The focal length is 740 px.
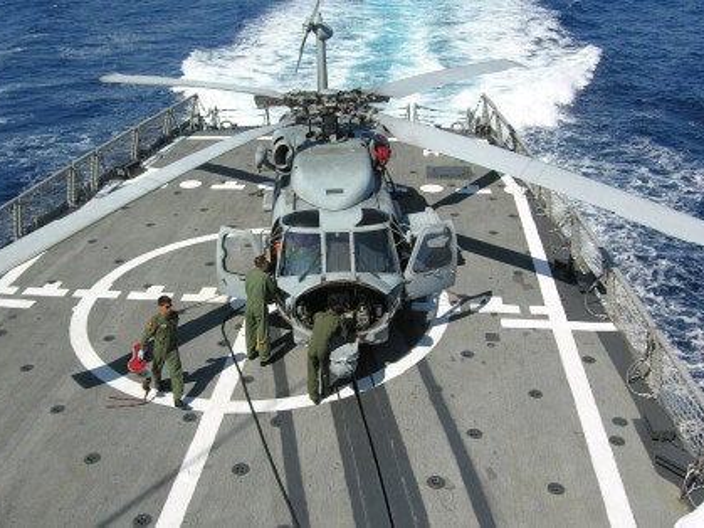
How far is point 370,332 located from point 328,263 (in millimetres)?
1478

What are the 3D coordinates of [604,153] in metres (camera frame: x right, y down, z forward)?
(11.84, -5.18, 35.25)

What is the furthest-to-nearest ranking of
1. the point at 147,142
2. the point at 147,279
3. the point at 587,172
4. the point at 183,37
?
the point at 183,37 > the point at 587,172 > the point at 147,142 > the point at 147,279

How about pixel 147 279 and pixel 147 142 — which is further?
pixel 147 142

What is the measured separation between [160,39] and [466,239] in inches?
1847

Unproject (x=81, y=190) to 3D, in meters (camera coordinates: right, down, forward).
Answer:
(-8.09, -2.19, 21.64)

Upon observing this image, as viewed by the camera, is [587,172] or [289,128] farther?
[587,172]

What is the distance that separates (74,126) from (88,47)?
61.8 feet

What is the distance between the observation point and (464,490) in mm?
10973

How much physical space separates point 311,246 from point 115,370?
4.41 meters

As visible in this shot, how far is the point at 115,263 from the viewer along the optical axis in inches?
699

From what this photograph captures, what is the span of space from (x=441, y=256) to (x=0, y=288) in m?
10.1

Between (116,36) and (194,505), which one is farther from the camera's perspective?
(116,36)

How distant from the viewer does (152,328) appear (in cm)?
1215

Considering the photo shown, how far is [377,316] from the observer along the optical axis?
1338cm

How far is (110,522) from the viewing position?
10356 mm

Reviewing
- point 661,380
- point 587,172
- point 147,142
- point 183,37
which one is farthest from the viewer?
point 183,37

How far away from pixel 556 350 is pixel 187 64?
40.7 metres

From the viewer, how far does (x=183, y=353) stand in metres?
14.3

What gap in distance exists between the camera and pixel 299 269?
1345 cm

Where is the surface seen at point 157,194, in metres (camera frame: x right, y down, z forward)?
(-5.86, -2.10, 21.87)

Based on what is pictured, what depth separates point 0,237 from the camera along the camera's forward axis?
64.6 ft

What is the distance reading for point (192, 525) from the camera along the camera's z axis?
10334 mm
